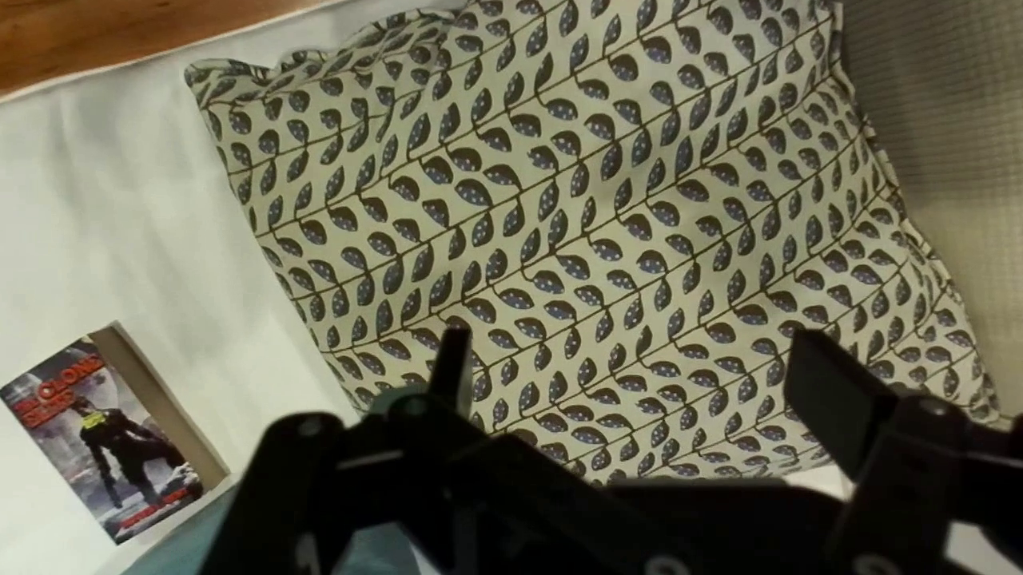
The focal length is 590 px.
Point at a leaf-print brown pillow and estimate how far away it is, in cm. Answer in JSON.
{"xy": [559, 216], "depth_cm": 34.0}
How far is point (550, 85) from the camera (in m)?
0.33
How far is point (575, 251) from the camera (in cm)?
34.5
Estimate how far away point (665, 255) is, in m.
0.35
